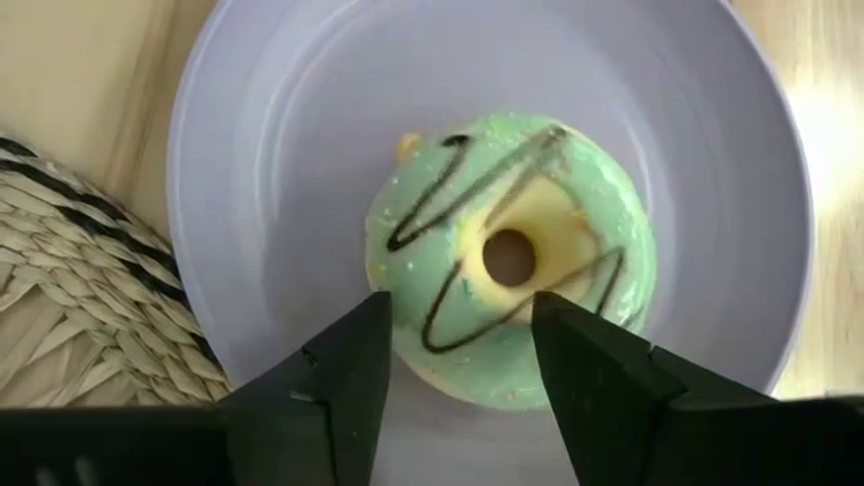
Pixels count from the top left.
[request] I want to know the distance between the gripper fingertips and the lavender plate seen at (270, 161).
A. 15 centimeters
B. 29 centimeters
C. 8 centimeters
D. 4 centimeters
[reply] C
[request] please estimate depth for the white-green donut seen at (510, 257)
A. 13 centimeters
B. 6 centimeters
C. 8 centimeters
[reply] A
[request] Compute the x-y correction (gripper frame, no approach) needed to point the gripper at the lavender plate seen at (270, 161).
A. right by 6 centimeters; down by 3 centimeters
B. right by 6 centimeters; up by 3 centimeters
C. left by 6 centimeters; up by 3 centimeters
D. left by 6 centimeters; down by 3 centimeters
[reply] C
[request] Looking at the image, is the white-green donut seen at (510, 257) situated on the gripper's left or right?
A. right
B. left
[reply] A
